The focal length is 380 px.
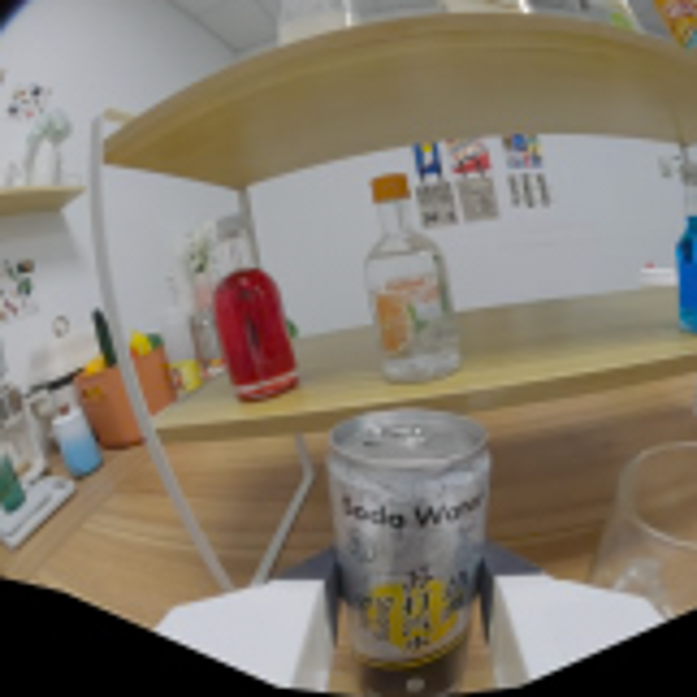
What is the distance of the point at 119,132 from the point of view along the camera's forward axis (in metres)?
0.15

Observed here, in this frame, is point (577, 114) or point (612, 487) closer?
point (577, 114)

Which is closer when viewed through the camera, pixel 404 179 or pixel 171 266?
pixel 404 179

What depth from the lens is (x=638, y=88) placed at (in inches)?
5.48

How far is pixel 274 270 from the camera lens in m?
2.07

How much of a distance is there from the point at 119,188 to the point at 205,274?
50.0 centimetres

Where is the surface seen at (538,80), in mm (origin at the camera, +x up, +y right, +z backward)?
(163, 106, -160)

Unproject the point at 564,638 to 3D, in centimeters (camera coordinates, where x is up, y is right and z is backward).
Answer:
(-6.3, 4.4, -5.3)

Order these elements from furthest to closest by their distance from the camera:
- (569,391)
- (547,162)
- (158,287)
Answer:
(547,162), (158,287), (569,391)

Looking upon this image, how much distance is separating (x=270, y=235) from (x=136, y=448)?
1640 mm

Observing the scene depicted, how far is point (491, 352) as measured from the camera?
0.630 ft

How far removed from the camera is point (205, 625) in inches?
2.65

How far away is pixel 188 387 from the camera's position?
0.68 m

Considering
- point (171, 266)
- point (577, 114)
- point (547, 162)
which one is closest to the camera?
point (577, 114)

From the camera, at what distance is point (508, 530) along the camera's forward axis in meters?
0.26

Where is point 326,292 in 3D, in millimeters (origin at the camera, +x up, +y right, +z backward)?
(306, -123, -2044)

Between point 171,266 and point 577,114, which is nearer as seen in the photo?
point 577,114

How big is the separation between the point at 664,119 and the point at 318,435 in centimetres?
55.5

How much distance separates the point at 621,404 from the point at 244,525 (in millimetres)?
465

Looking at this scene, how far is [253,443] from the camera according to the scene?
1.751 feet

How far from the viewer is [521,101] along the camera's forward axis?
0.20 meters

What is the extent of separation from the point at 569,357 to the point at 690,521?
0.10 meters

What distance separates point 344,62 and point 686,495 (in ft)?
0.81
